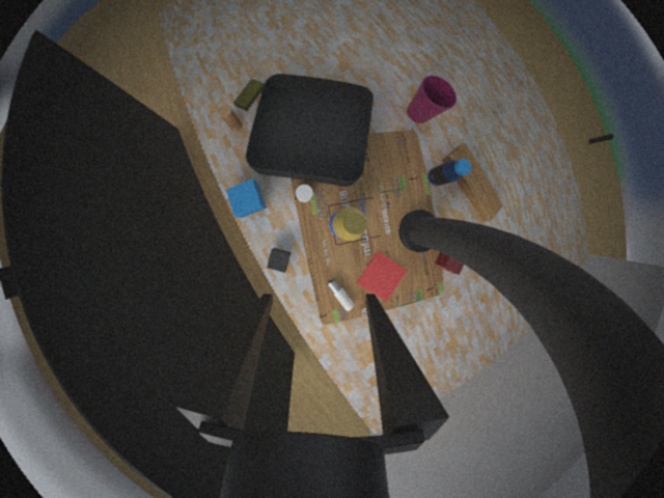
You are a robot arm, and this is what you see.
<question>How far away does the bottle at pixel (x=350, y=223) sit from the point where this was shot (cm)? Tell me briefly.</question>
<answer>The bottle at pixel (x=350, y=223) sits 32.4 cm from the camera.</answer>
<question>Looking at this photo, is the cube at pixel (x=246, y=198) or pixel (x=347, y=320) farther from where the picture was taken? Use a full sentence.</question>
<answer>In terms of distance to the camera, between the cube at pixel (x=246, y=198) and pixel (x=347, y=320) the larger belongs to pixel (x=347, y=320).</answer>
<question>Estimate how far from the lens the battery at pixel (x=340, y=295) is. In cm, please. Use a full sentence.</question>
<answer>The battery at pixel (x=340, y=295) has a depth from the camera of 46.2 cm.</answer>
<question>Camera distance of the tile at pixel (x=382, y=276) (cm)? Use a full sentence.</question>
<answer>The picture puts the tile at pixel (x=382, y=276) at a depth of 48.3 cm.</answer>
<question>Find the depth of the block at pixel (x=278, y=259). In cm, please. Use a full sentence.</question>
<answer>From the lens, the block at pixel (x=278, y=259) is about 43.2 cm away.</answer>
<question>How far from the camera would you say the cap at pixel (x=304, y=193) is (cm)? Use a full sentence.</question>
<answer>The cap at pixel (x=304, y=193) lies at roughly 43.6 cm from the camera.</answer>
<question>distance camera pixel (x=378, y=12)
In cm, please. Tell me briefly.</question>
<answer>The distance between the lens and pixel (x=378, y=12) is 42.0 cm.</answer>
